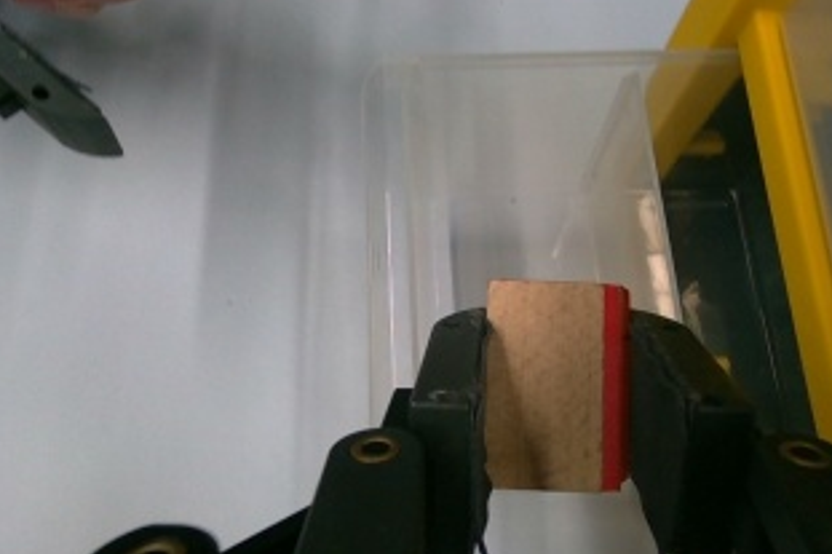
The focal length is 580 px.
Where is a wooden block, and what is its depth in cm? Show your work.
Location: (557, 319)
Endpoints: (554, 487), (559, 284)
Size in the image = √((559 − 554)² + (487 − 284)²) = 203 px
Physical size ≈ 2.8 cm
Depth = focal length × physical size ÷ size in the image = 580 × 2.8 ÷ 203 = 8.0 cm
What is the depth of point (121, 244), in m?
0.243
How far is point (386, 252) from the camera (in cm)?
15.0
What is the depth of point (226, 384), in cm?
23.2
